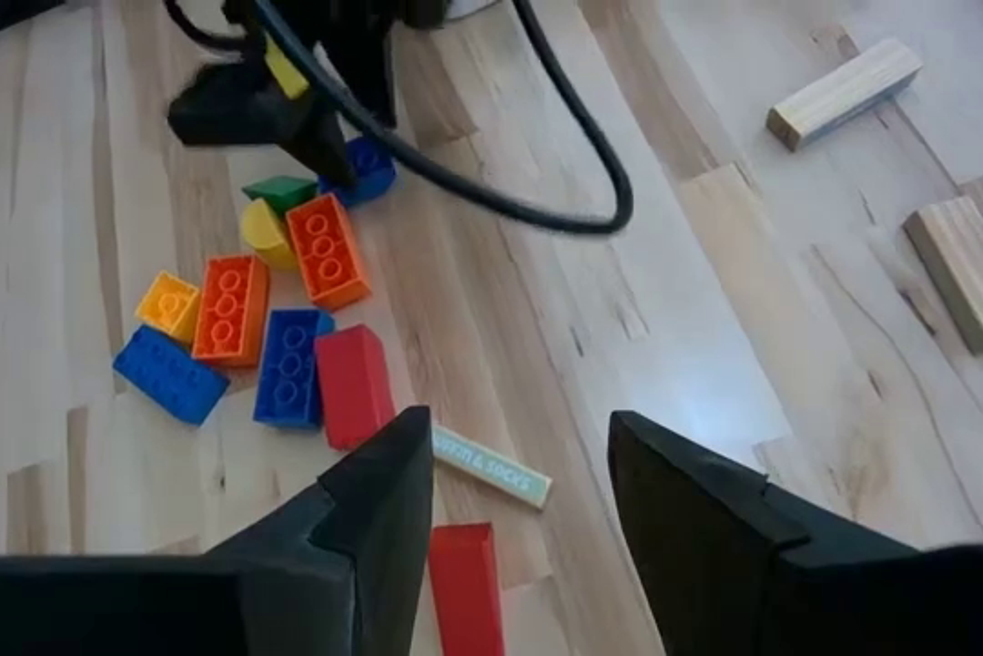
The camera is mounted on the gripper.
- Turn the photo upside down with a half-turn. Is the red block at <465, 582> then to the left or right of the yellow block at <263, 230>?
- left
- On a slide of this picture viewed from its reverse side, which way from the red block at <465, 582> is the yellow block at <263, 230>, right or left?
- right
